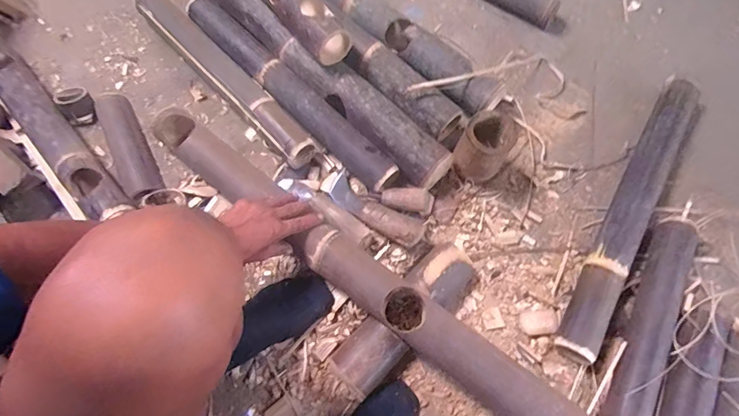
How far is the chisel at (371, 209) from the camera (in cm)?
73.1
